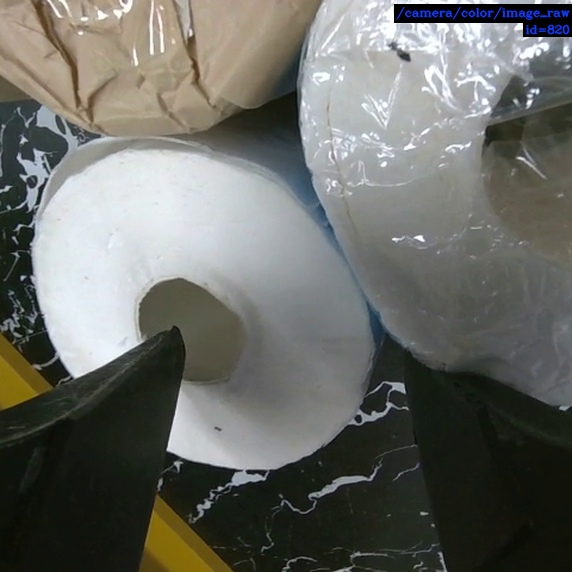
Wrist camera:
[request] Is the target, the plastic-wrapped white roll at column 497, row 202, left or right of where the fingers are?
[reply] My answer: right.
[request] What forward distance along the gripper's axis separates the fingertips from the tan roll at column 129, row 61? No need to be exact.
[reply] 1 cm.
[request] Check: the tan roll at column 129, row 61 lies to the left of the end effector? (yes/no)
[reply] yes
